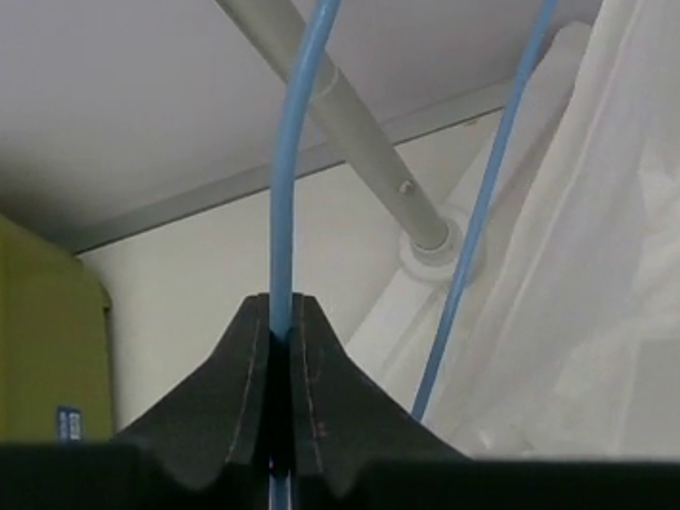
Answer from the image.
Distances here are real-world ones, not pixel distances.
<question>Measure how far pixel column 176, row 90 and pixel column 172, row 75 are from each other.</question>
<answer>1.8 centimeters</answer>
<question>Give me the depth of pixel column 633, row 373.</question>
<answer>47.8 centimeters</answer>
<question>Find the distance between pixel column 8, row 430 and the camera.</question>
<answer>44.5 centimeters</answer>
